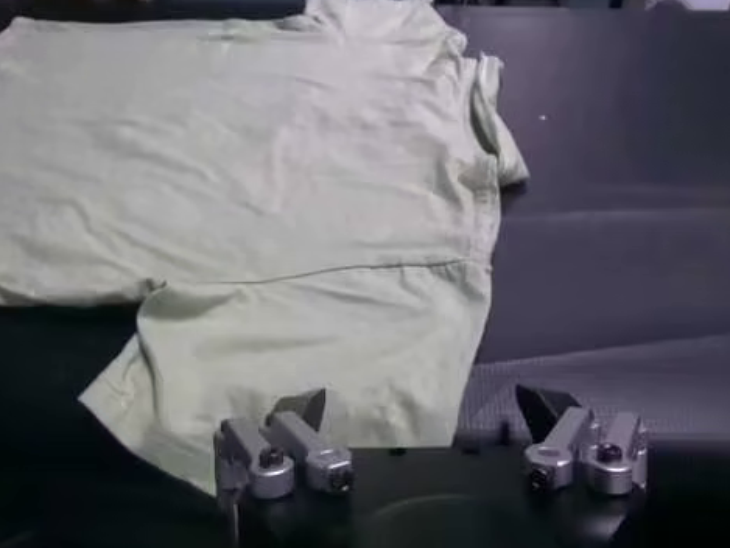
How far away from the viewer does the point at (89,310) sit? The distance between the lens and the point at (89,310) is 29.4 cm.
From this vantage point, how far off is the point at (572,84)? The point at (572,84) has a depth from the camera of 46.1 cm.
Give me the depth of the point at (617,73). The point at (617,73) sits 47.1 cm from the camera.
